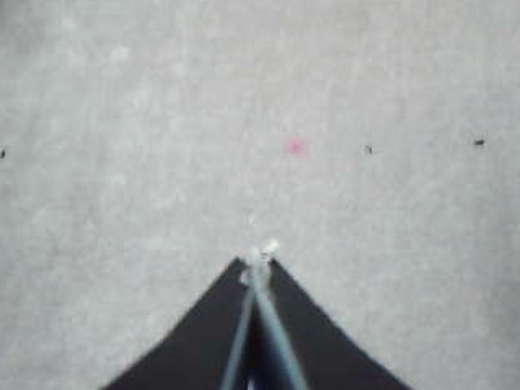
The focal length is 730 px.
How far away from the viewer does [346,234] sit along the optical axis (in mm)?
344

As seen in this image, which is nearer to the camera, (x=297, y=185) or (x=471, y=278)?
(x=471, y=278)

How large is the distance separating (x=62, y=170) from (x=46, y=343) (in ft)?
0.299

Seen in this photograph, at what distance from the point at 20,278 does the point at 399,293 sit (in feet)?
0.592

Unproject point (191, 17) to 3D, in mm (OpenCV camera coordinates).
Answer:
(-40, -104, 424)

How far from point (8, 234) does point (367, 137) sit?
18.6 cm

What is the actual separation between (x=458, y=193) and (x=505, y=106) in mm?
54

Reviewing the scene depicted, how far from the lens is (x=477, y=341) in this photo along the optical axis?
0.311 meters

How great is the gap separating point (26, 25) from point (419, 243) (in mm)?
270

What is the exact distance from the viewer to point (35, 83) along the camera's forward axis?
0.419 metres

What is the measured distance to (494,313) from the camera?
31.5cm

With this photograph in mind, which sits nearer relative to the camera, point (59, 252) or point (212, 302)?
point (212, 302)

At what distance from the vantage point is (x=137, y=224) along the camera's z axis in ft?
1.197

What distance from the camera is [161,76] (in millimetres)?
406

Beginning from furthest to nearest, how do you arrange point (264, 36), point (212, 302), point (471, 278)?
point (264, 36), point (471, 278), point (212, 302)

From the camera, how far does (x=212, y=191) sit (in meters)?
0.366

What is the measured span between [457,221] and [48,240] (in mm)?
198

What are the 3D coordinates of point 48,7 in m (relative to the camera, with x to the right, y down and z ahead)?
(-0.131, -0.116, 0.447)

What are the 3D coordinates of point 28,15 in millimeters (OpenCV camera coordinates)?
(-142, -110, 446)

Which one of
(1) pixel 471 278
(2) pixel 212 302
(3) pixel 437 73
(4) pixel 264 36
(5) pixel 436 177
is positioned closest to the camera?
(2) pixel 212 302

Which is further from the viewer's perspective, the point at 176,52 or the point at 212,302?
the point at 176,52

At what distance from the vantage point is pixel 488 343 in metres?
0.310

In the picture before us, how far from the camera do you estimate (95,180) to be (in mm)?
381
